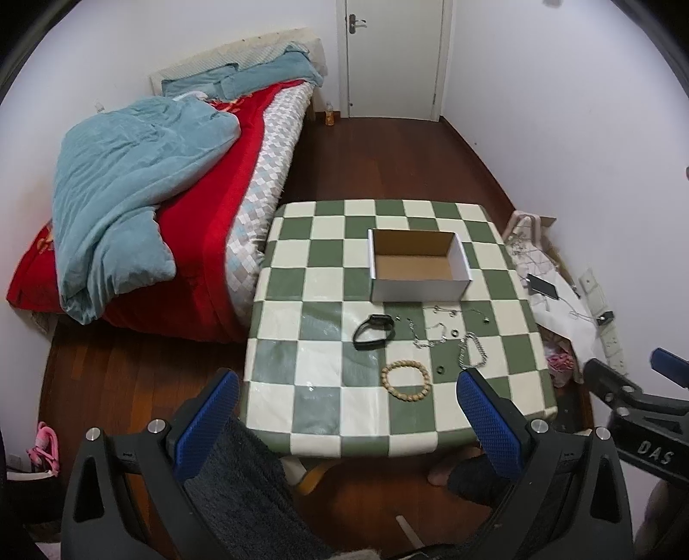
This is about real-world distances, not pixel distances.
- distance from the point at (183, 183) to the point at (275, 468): 28.9 inches
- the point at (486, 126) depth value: 52.2 inches
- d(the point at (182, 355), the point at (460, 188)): 67.4 inches
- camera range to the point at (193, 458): 2.5 inches
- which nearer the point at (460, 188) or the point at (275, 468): the point at (275, 468)
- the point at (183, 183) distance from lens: 23.8 inches
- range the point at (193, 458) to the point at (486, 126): 77.8 inches
